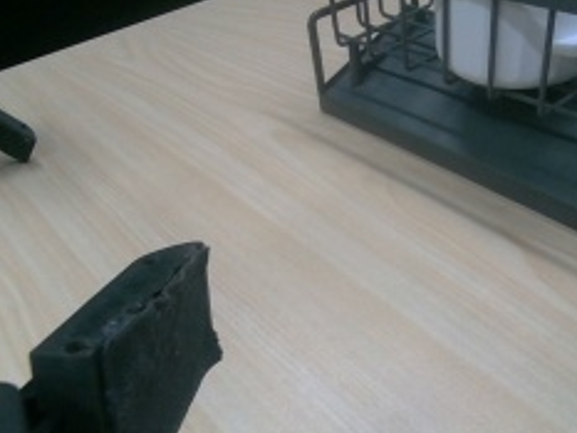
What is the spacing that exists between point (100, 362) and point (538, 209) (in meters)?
0.226

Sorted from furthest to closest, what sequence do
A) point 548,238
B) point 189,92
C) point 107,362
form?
point 189,92
point 548,238
point 107,362

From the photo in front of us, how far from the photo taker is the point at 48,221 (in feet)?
1.021

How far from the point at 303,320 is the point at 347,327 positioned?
0.063ft

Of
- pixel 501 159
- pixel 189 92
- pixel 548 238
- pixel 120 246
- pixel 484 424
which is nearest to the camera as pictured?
pixel 484 424

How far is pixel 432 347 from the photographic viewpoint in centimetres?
19.8

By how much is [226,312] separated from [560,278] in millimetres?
142

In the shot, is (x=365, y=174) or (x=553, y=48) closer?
(x=553, y=48)

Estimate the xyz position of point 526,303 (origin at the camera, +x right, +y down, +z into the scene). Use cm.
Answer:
(9.6, 3.5, 20.5)

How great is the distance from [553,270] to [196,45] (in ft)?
1.213

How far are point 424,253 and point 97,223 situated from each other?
0.174 metres

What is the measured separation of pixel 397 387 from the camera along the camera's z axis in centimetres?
18.9

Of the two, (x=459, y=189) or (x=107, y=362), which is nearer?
(x=107, y=362)

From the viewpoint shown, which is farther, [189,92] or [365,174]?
[189,92]

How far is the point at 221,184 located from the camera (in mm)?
310

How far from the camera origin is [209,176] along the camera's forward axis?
0.318 metres

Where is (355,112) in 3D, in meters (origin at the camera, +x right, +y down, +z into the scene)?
(0.041, -0.063, 0.325)

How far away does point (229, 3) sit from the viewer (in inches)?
22.05

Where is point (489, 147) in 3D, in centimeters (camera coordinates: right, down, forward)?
(10.2, -3.5, 26.4)

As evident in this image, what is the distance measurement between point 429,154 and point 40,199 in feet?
0.729

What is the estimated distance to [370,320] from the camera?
0.215m

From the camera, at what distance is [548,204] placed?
235 millimetres

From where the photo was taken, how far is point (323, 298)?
0.229m
